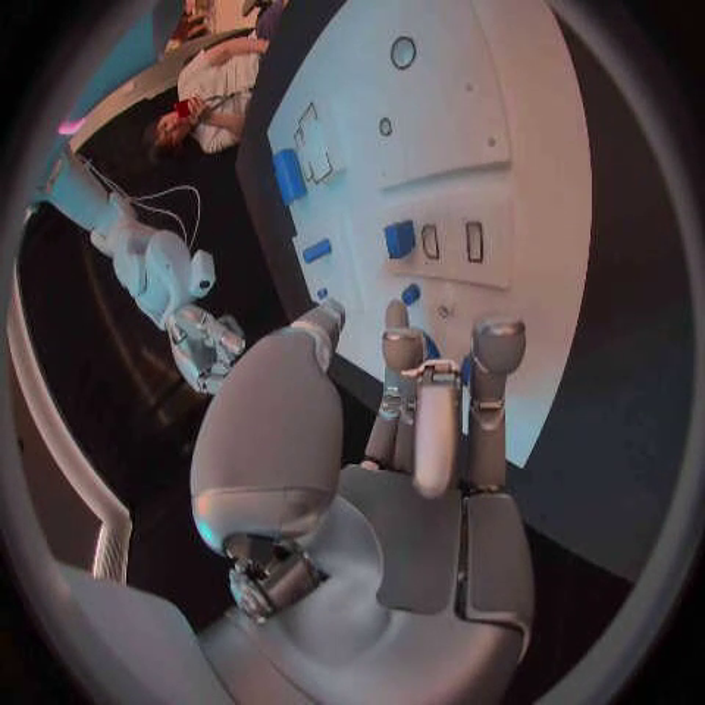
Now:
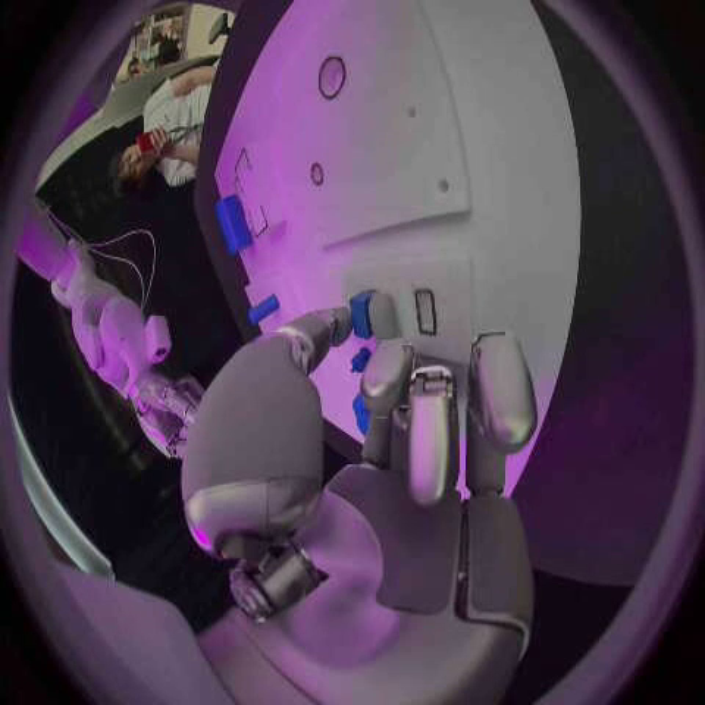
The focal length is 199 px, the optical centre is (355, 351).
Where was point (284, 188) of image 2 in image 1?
[348, 139]
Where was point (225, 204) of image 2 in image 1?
[282, 156]
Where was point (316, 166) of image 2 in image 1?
[385, 121]
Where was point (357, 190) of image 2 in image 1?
[421, 141]
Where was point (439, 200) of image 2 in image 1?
[488, 152]
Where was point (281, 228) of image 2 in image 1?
[341, 175]
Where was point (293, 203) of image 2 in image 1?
[356, 152]
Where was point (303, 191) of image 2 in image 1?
[369, 141]
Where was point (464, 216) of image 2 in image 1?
[507, 166]
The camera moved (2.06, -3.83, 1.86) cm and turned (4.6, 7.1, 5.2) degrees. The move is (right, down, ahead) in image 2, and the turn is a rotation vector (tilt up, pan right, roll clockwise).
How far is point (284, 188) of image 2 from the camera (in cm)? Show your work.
In image 1: (348, 139)
Lens distortion: too large to triangulate
Estimated depth ≈ 14.1 cm
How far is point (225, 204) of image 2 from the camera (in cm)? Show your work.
In image 1: (282, 156)
Lens distortion: too large to triangulate
Estimated depth ≈ 19.2 cm
